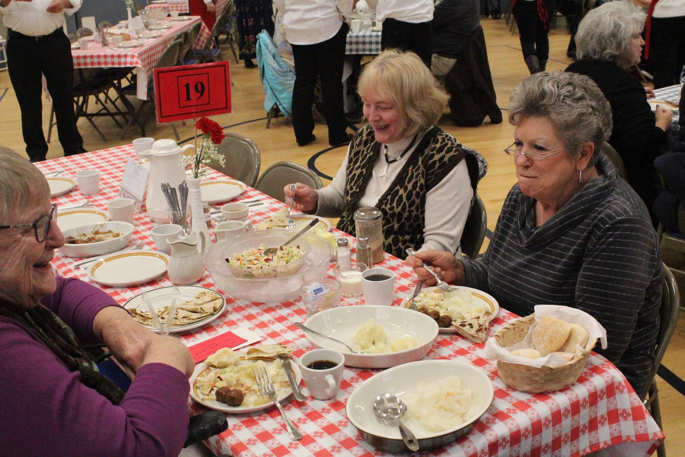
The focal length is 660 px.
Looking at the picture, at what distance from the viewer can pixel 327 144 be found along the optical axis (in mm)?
6672

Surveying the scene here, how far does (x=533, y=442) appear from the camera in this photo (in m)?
1.39

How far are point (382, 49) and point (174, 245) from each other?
4706 millimetres

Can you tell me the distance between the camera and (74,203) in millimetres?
2949

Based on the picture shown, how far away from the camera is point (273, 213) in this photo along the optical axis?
109 inches

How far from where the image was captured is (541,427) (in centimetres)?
140

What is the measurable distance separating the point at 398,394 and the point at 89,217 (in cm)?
178

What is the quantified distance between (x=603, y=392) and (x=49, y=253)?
1249mm

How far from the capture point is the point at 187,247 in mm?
2088

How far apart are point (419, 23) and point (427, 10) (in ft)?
0.44

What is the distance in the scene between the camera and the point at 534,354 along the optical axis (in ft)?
4.81

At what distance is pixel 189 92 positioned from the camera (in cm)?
264

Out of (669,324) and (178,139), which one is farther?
(178,139)

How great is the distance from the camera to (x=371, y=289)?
6.19 feet

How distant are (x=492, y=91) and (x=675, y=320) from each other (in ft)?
17.8

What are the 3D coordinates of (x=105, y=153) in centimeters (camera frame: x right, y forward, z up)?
(-134, 371, 42)

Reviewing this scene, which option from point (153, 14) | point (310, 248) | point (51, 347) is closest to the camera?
point (51, 347)

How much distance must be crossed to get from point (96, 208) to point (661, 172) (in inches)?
104

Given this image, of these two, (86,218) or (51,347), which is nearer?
(51,347)

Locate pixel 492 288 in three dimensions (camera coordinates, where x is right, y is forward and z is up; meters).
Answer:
(0.49, 2.13, -0.19)

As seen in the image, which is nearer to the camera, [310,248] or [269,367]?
[269,367]

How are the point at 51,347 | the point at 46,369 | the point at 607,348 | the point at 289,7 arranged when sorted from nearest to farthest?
1. the point at 46,369
2. the point at 51,347
3. the point at 607,348
4. the point at 289,7

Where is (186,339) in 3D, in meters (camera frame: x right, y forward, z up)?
(-0.42, 1.79, -0.30)
